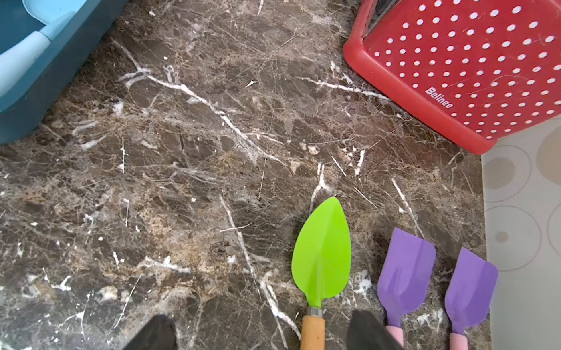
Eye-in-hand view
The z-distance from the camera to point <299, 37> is 0.389 m.
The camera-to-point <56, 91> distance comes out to 0.215 m.
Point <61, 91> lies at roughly 0.227 m from the camera.
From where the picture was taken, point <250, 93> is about 0.330 m away.
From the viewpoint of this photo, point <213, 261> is 0.261 m away.
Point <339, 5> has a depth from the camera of 0.442 m.
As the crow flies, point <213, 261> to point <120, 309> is 0.086 m.
